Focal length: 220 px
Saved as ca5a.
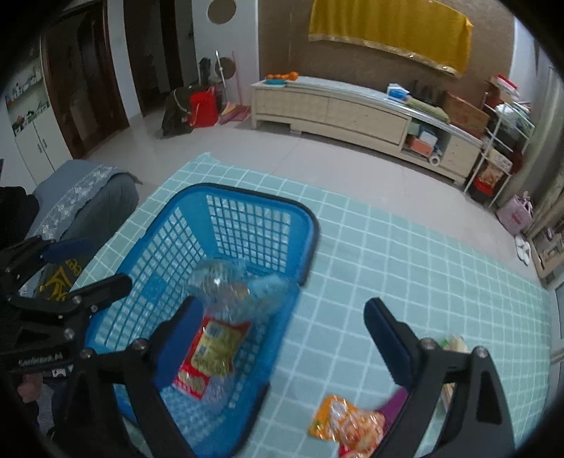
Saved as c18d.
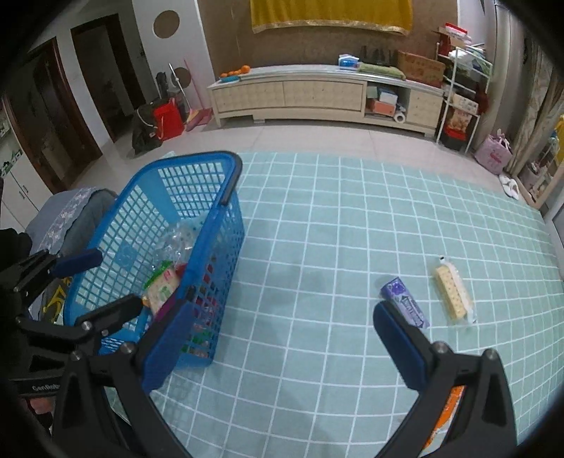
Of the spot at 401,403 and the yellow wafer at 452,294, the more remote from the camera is the yellow wafer at 452,294.
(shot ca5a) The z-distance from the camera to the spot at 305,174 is 116.9 centimeters.
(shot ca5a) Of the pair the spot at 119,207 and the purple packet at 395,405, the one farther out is the spot at 119,207.
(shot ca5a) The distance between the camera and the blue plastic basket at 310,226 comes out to 21.7 centimeters.
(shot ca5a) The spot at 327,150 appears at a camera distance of 132.2 centimeters.
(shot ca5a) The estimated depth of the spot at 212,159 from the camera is 51.5 centimeters.
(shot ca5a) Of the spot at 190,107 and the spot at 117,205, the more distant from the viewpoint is the spot at 190,107.
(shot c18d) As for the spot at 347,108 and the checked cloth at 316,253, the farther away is the spot at 347,108.
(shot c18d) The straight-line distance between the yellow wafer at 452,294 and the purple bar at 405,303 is 8.3 centimeters.
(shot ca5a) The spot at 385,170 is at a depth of 121.8 centimeters.
